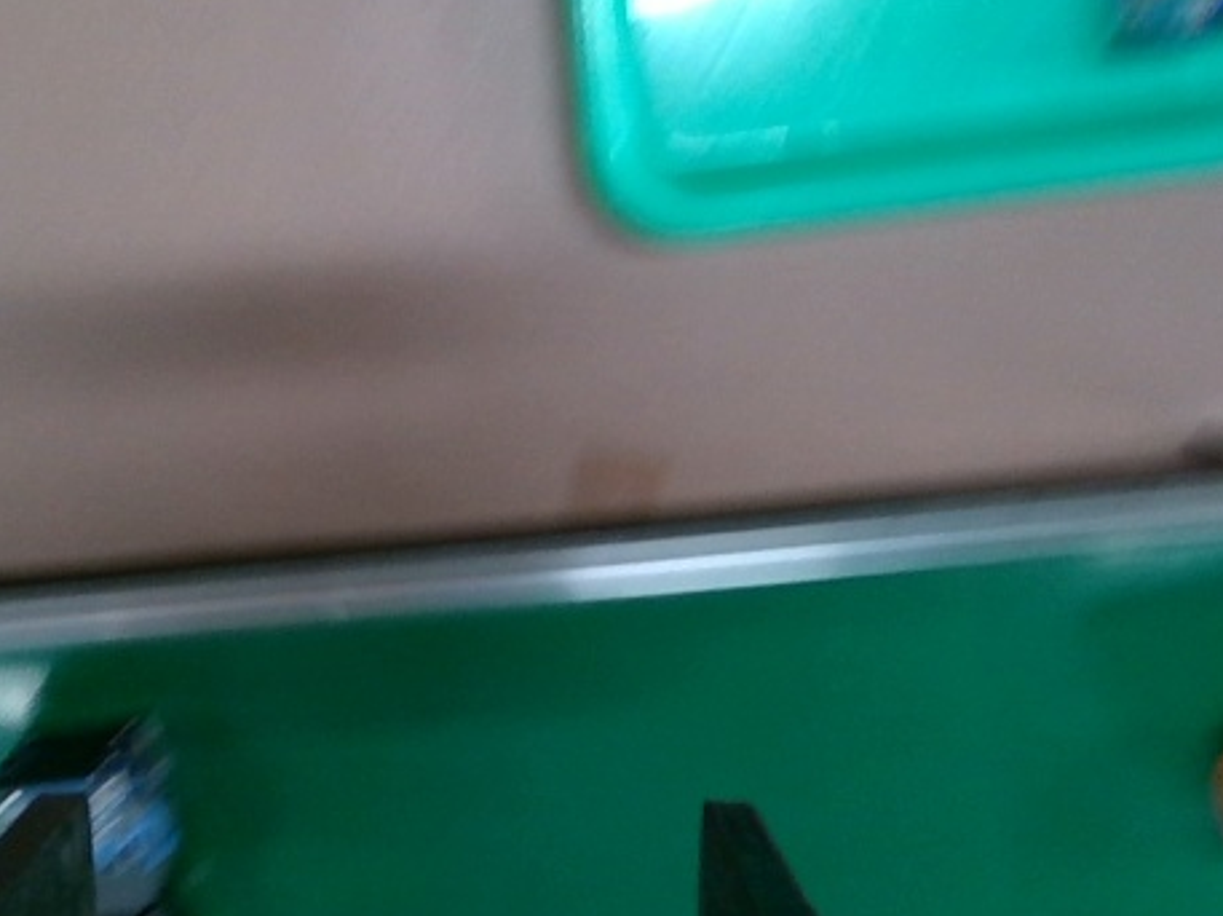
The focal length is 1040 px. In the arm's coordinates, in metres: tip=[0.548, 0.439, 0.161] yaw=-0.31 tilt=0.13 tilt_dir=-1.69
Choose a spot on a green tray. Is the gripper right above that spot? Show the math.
Green tray: pixel (838, 6)
Spot straight below the gripper: (417, 592)
Gap right in the image ≈ 0.120 m
Gap up in the image ≈ 0.147 m
Image right, in the arm's axes = (cos(yaw), sin(yaw)) = (cos(-0.31), sin(-0.31)) = (0.952, -0.305)
Image up, in the arm's axes = (-sin(yaw), cos(yaw)) = (0.305, 0.952)
Move = gap right × image right + gap up × image up = 0.120 × (0.952, -0.305) + 0.147 × (0.305, 0.952) = (0.159, 0.103) m
Goal = tip + move = (0.548, 0.439) + (0.159, 0.103) = (0.707, 0.542) m
Distance to move = √(0.159² + 0.103²) = 0.189 m
Lined up (within 0.02 m)? 0.189 ≥ 0.02, so no
